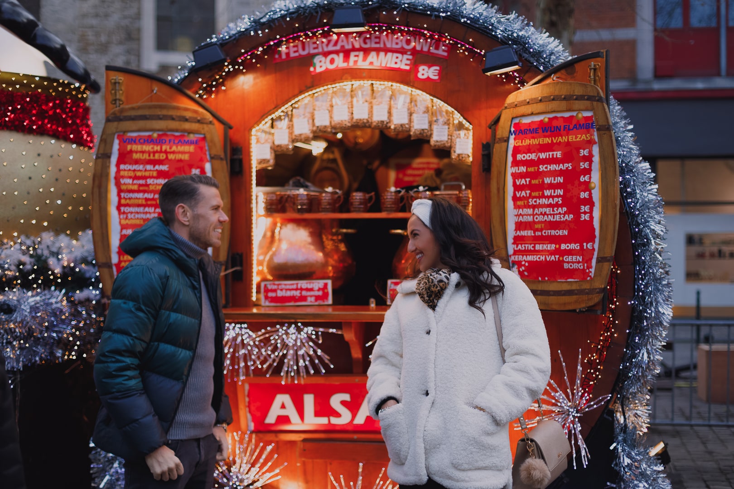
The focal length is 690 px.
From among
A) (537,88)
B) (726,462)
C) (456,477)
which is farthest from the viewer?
(726,462)

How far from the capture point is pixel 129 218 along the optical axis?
13.8 feet

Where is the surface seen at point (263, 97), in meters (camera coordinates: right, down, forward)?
(-0.69, -0.97, 4.60)

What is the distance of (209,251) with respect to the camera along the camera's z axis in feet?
14.4

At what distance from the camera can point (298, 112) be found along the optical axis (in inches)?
184

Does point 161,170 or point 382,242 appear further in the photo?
point 382,242

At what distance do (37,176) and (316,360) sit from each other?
8.01 ft

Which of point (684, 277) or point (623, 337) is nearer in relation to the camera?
point (623, 337)

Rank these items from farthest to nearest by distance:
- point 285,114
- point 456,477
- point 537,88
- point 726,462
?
point 726,462
point 285,114
point 537,88
point 456,477

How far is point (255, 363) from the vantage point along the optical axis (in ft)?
14.7

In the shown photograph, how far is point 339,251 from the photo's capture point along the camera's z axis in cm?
506

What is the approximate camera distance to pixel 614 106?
4352 millimetres

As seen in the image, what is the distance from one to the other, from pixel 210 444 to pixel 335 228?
2.50 metres

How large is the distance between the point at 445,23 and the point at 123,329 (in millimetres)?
2828

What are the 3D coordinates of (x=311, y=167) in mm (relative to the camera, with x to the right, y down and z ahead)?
(-456, -634, 5707)

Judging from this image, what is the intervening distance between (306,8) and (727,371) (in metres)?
5.82

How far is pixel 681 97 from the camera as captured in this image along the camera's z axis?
12055 mm

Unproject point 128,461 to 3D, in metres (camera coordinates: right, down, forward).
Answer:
(-0.91, 0.83, 2.66)

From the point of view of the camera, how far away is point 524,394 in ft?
7.81

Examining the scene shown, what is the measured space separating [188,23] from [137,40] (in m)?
0.97

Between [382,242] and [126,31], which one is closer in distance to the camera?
[382,242]

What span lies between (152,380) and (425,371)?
1.04m

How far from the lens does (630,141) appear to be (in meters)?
4.09
